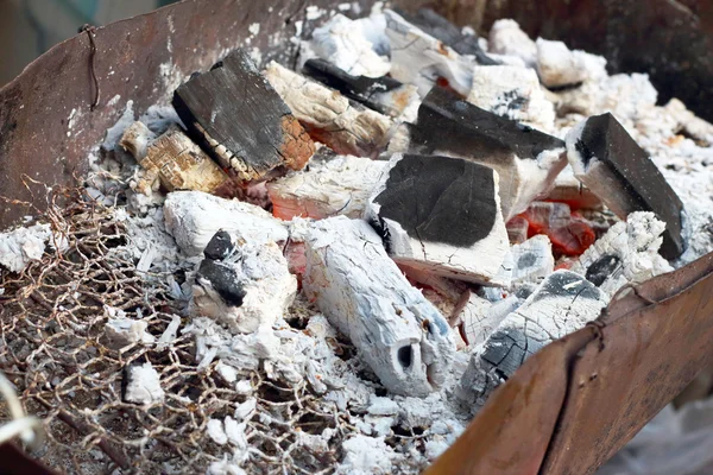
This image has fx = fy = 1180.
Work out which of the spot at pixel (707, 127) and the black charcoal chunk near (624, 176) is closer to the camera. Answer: The black charcoal chunk near (624, 176).
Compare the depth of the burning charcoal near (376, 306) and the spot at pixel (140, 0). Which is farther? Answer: The spot at pixel (140, 0).
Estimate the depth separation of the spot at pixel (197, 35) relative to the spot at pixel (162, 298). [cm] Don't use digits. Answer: Thirteen centimetres.
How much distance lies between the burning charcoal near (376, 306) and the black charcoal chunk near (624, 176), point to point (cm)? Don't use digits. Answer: Eighteen centimetres.
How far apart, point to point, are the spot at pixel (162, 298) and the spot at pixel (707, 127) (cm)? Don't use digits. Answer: Forty-four centimetres.
